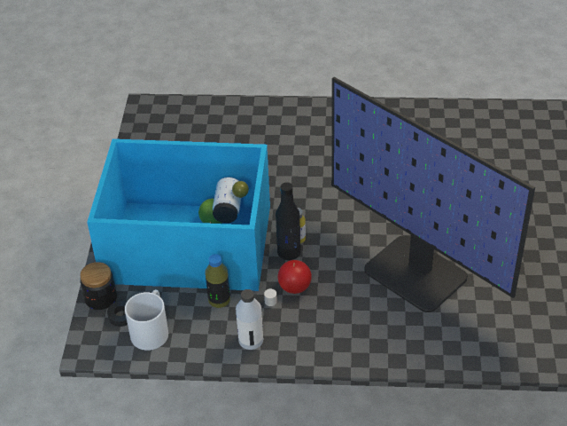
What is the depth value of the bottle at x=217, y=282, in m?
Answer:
About 2.60 m from the camera.
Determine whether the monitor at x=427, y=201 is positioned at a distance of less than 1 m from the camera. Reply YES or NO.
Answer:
NO
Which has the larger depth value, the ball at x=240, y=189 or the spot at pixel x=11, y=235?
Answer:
It would be the spot at pixel x=11, y=235.
